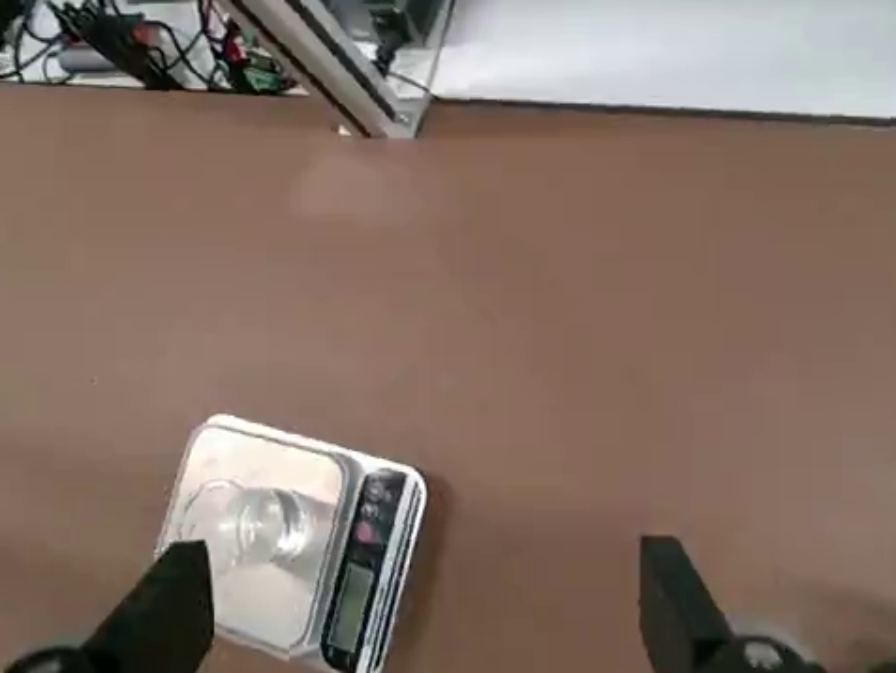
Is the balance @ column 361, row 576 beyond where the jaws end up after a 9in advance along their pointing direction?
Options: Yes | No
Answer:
Yes
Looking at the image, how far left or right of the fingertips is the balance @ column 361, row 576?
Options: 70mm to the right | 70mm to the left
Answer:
70mm to the left
